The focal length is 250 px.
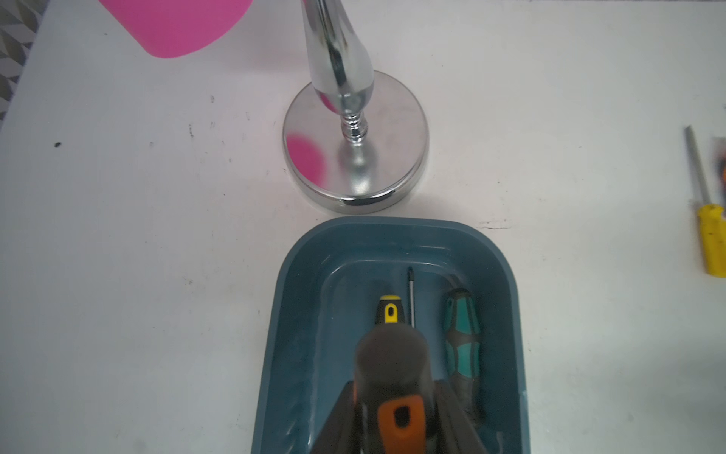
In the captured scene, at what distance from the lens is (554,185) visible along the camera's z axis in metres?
0.270

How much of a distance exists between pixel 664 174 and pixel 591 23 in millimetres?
205

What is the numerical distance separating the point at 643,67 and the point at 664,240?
20.9cm

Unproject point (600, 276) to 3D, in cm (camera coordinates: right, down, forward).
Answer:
(20.9, 2.9, 24.7)

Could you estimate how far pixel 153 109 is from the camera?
288 mm

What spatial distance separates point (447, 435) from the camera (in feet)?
0.233

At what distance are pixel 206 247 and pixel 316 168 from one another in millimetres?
131

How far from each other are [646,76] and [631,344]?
0.988ft

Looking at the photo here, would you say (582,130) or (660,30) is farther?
(660,30)

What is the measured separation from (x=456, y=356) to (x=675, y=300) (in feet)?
0.755

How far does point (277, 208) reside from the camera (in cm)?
25.9

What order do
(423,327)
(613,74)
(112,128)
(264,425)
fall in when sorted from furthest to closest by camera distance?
1. (613,74)
2. (112,128)
3. (423,327)
4. (264,425)

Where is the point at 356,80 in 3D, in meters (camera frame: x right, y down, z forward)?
(-0.019, -0.108, 0.178)

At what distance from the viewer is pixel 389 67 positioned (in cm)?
30.6

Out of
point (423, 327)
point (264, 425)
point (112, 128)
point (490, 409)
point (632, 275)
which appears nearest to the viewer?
point (264, 425)

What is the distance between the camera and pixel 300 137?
256mm

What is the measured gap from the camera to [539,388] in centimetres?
22.3

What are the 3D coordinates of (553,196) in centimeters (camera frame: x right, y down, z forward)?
(17.7, -4.7, 26.7)

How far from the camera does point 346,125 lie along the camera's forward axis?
0.232 meters

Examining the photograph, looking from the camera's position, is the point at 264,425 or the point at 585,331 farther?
the point at 585,331

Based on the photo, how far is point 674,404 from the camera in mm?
221

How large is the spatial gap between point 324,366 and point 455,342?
0.371 feet

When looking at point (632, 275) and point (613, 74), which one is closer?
point (632, 275)
